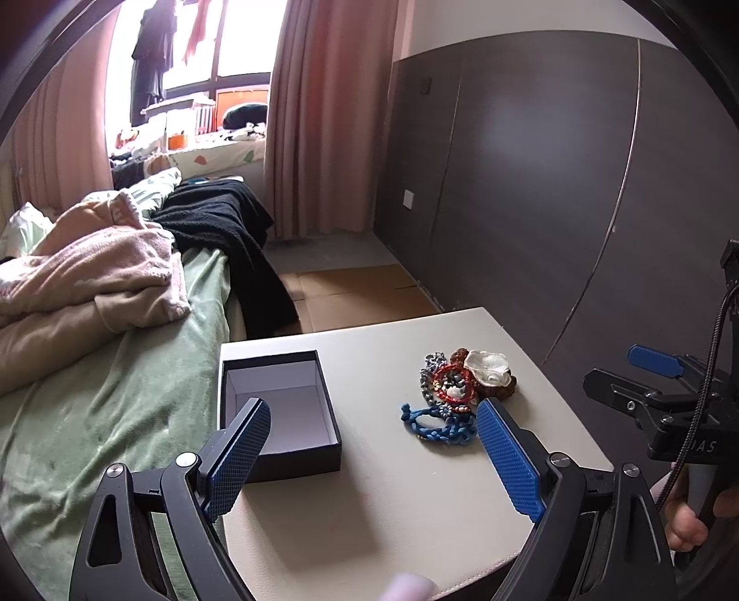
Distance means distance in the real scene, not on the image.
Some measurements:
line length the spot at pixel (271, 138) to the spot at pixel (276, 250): 64.6 cm.
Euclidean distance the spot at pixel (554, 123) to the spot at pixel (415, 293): 95.6 cm.
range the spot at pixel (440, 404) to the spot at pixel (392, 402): 5.7 cm.
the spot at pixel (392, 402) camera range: 32.3 cm.
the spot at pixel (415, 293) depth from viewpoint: 132.5 cm.
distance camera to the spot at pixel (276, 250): 154.6 cm.
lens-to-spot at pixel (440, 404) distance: 31.1 cm.
